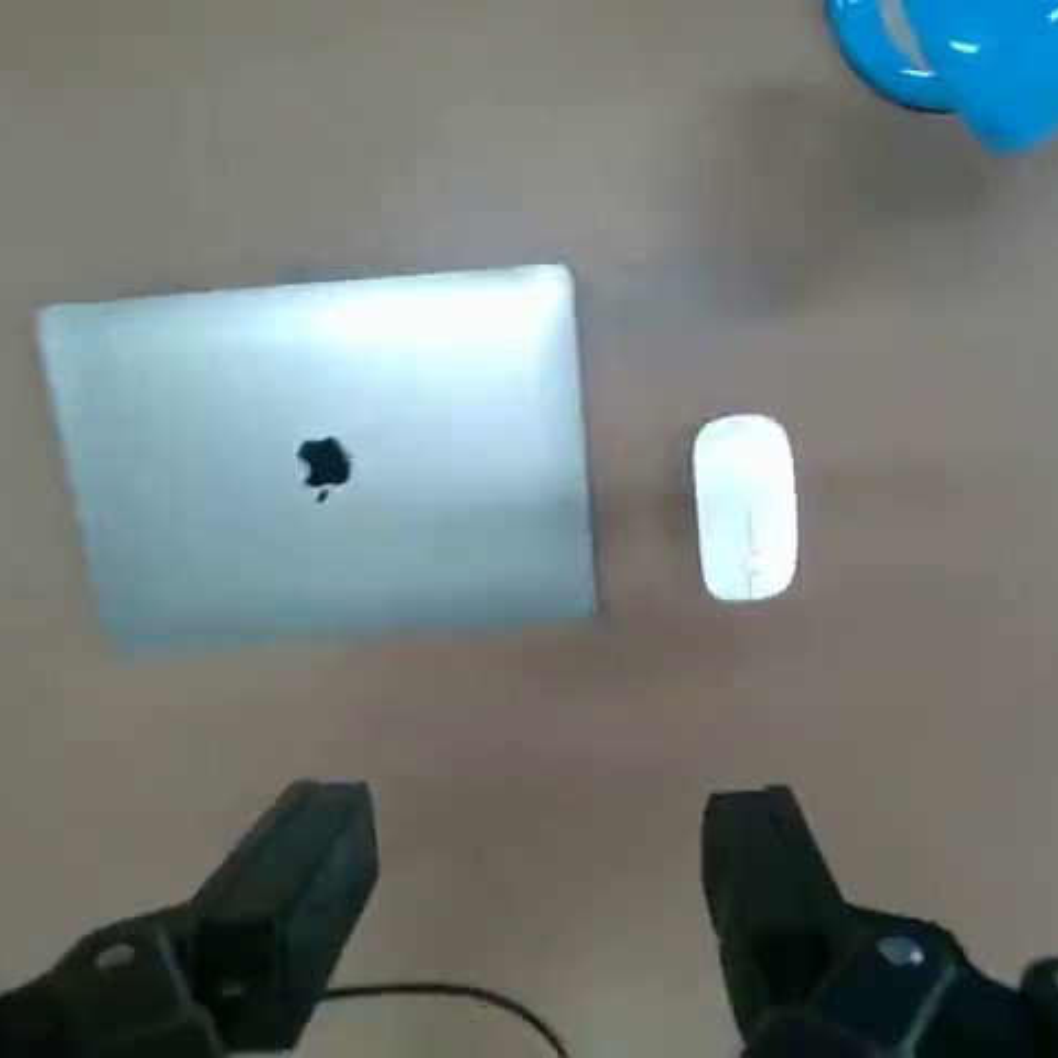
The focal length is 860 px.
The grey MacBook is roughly 0.210 m across.
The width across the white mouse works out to 0.058 m.
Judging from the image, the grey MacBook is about 0.306 m long.
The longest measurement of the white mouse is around 0.113 m.
